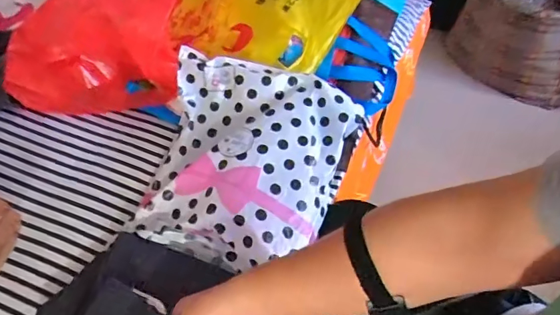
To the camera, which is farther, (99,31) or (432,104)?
(432,104)

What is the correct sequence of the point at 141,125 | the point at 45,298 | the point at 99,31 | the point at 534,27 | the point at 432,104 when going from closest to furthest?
the point at 45,298
the point at 99,31
the point at 141,125
the point at 534,27
the point at 432,104

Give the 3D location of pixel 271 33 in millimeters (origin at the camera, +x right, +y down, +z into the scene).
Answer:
(-15, -228, 839)

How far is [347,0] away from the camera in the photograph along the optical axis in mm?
819

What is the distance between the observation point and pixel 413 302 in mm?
428

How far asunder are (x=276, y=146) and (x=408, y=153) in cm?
118.7

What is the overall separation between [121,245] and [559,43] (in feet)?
4.702

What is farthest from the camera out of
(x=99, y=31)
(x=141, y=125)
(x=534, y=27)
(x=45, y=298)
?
(x=534, y=27)

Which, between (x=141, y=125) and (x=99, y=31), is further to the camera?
(x=141, y=125)

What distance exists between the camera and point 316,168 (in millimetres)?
715

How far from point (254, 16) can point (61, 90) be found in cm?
37.7

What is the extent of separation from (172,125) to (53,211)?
0.240m

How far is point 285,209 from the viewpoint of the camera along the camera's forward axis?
0.656m

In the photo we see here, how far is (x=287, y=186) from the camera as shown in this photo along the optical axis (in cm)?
67.1

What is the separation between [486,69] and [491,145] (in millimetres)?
314

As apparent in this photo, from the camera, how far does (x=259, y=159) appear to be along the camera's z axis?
674 millimetres

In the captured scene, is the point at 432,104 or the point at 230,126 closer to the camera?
the point at 230,126

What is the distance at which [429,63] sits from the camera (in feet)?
5.241

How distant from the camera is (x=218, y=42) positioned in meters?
0.872

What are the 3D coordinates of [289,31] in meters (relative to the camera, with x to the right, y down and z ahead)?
(0.016, -0.226, 0.822)

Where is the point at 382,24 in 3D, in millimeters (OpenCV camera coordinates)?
(201, -262, 901)

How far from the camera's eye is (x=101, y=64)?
842 millimetres

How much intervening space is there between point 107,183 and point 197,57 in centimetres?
25.7
